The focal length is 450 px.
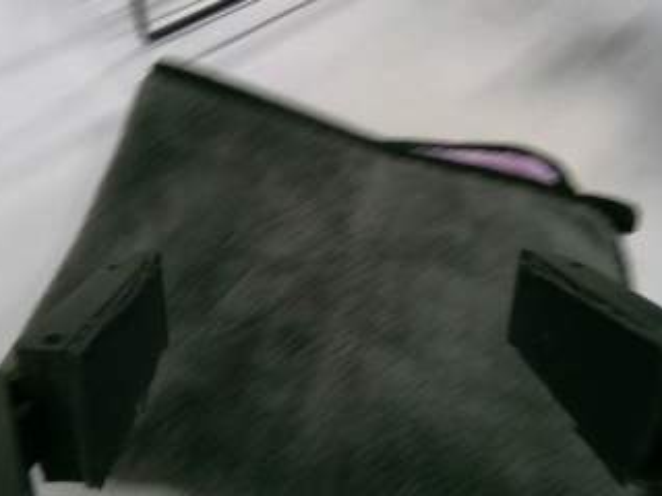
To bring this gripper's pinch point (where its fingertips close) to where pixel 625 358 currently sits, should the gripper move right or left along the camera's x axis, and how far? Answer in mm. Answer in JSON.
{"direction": "right", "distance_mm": 48}

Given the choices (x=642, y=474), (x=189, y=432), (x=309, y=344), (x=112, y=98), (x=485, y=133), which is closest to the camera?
(x=642, y=474)

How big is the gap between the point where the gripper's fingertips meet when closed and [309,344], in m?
0.06

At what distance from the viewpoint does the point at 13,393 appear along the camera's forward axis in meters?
0.06

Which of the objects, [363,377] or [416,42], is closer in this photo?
[363,377]

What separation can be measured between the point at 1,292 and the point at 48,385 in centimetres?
13.3

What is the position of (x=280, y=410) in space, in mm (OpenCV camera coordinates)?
(-18, 56, 153)

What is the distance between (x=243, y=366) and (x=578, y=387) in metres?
0.11

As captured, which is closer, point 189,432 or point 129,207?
point 189,432

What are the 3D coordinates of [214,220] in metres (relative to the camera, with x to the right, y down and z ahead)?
(-0.048, -0.011, 0.179)

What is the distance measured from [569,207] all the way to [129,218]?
0.20 m

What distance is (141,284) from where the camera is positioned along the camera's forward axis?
82 mm

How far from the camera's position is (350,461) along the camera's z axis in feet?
0.49

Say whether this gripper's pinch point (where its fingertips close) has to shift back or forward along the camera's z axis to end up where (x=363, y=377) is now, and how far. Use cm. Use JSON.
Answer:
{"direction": "forward", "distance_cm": 5.0}

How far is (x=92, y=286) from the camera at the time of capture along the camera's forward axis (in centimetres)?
7.7

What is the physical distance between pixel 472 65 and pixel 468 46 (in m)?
0.02

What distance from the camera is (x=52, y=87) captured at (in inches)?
8.42

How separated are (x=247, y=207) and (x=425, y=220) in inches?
3.09

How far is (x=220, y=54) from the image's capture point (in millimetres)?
248

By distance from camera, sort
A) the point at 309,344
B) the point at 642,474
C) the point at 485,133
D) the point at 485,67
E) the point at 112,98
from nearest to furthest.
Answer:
1. the point at 642,474
2. the point at 309,344
3. the point at 112,98
4. the point at 485,133
5. the point at 485,67

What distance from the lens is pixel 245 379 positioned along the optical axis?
0.16m

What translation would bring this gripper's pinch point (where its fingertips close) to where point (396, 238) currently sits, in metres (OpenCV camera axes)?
(0.028, -0.012, 0.081)

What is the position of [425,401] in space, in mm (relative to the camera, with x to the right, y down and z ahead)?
(33, 55, 163)

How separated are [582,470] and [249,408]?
11.7cm

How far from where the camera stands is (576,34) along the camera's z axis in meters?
0.32

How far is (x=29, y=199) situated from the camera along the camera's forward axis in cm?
18.2
